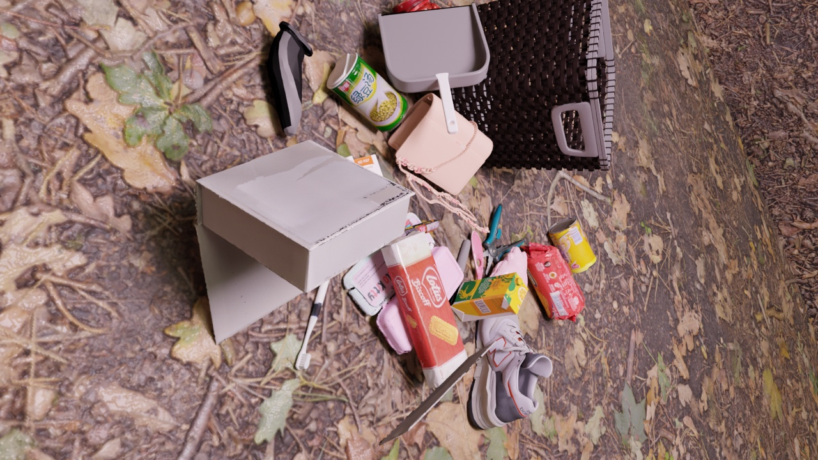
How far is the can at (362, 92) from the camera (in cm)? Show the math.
Opposite edges: (335, 64), (402, 119)
True size parallel to the image plane ≈ 13.5 cm
Apparent size = √((402 − 335)² + (119 − 64)²) = 87 px
Focal length ≈ 590 px
Distance from the camera = focal length × true size / apparent size = 590 × 13.5 / 87 = 91.6 cm
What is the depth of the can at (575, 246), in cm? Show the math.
Opposite edges: (559, 221), (585, 271)
True size parallel to the image plane ≈ 11.9 cm
Apparent size = √((585 − 559)² + (271 − 221)²) = 56 px
Distance from the camera = focal length × true size / apparent size = 590 × 11.9 / 56 = 125.4 cm
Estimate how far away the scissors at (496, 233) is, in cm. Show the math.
Opposite edges: (501, 204), (483, 276)
True size parallel to the image plane ≈ 14.1 cm
Apparent size = √((501 − 483)² + (276 − 204)²) = 74 px
Distance from the camera = focal length × true size / apparent size = 590 × 14.1 / 74 = 112.4 cm
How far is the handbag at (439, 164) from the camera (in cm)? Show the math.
Opposite edges: (428, 93), (483, 234)
True size parallel to the image plane ≈ 24.3 cm
Apparent size = √((483 − 428)² + (234 − 93)²) = 151 px
Distance from the camera = focal length × true size / apparent size = 590 × 24.3 / 151 = 94.9 cm
